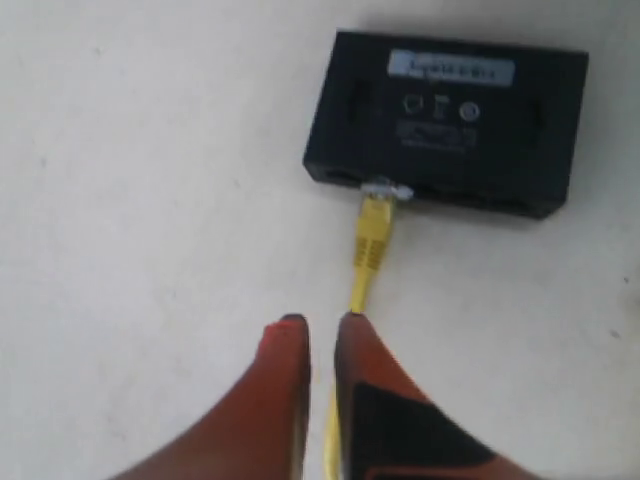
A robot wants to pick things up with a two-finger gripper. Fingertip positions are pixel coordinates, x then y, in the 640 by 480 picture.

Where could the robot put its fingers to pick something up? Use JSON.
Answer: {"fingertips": [[509, 251], [533, 41]]}

